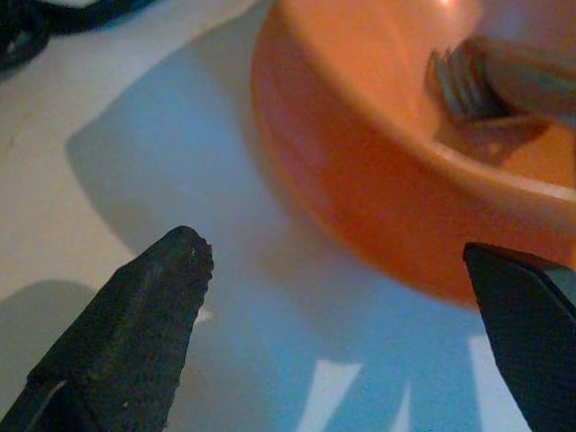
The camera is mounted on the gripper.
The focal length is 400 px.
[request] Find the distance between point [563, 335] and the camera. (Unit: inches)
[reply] About 2.6 in.
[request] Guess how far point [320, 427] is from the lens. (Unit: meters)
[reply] About 0.115 m.
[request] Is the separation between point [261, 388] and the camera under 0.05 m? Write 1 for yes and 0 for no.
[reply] 0
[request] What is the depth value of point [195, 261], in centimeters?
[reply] About 9.6 cm.
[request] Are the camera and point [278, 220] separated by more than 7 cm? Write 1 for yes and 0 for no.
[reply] 1
